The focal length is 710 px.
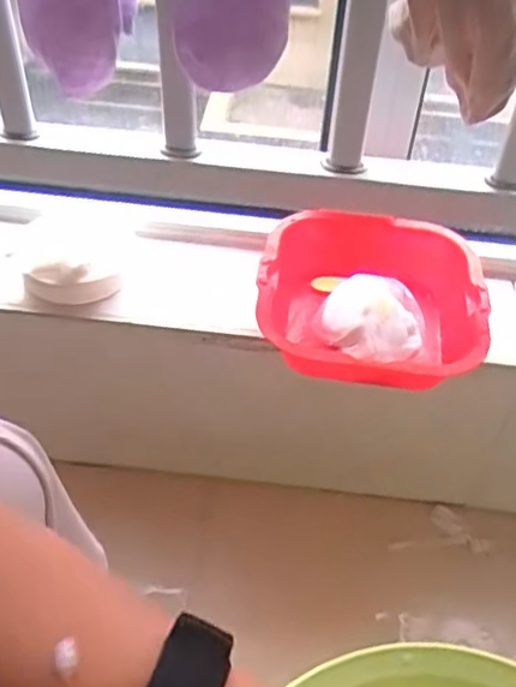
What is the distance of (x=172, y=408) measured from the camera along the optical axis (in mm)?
706

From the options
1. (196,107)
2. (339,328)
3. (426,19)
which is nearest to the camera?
(426,19)

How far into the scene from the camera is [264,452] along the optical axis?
0.734 meters

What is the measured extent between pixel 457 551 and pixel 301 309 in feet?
1.002

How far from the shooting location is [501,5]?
0.400 m

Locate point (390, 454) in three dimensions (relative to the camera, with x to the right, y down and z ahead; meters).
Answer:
(0.134, 0.112, 0.715)

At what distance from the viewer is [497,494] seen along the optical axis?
737 millimetres

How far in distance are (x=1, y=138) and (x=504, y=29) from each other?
0.364 meters

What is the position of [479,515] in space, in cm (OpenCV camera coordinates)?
(23.5, 18.3, 75.0)

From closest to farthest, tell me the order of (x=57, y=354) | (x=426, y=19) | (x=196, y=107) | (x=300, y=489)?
1. (x=426, y=19)
2. (x=196, y=107)
3. (x=57, y=354)
4. (x=300, y=489)

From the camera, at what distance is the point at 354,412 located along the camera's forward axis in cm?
67.4

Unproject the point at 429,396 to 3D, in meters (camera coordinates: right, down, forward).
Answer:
(0.156, 0.049, 0.648)

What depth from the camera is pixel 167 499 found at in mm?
770

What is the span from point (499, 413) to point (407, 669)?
9.62 inches

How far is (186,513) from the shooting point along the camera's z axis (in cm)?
76.8

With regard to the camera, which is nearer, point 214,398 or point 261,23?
point 261,23

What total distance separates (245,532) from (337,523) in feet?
0.324

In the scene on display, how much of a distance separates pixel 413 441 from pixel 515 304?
166 millimetres

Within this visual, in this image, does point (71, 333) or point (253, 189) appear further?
point (71, 333)

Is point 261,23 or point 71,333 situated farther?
point 71,333

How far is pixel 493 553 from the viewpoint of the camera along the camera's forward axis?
0.725 metres

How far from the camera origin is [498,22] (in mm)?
409

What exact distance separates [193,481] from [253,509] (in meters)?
0.072
